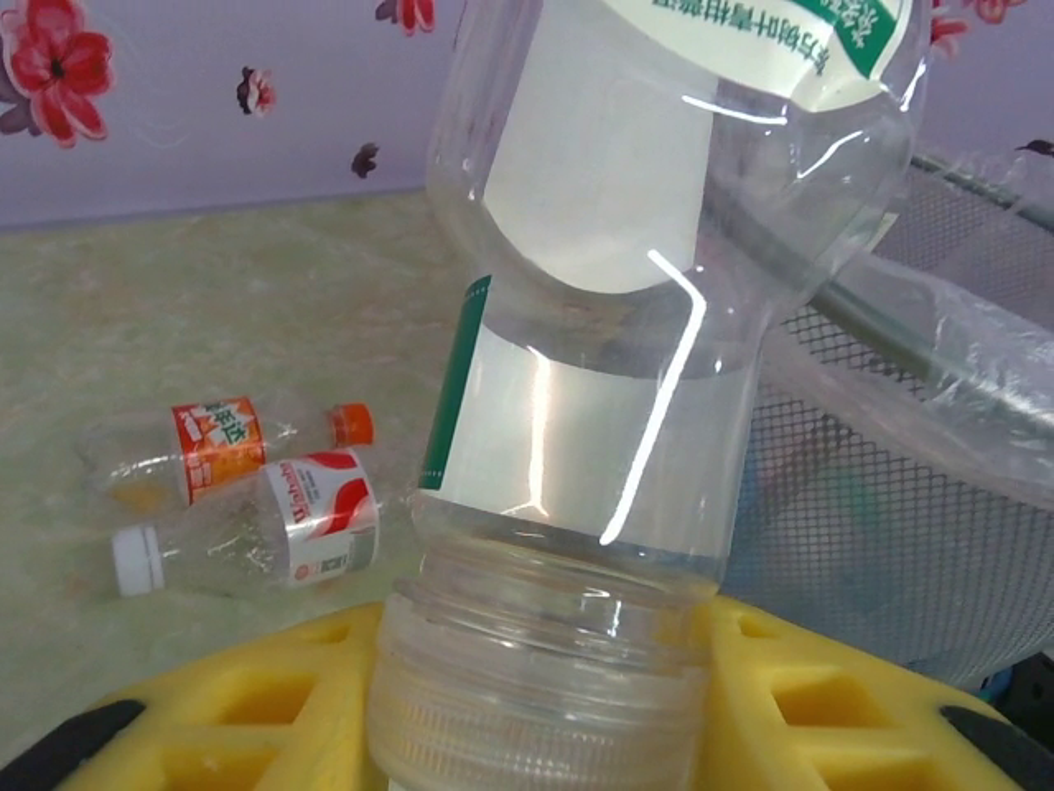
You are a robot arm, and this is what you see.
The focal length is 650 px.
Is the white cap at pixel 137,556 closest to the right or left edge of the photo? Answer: Left.
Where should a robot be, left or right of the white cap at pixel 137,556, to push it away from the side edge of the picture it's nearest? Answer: Left.
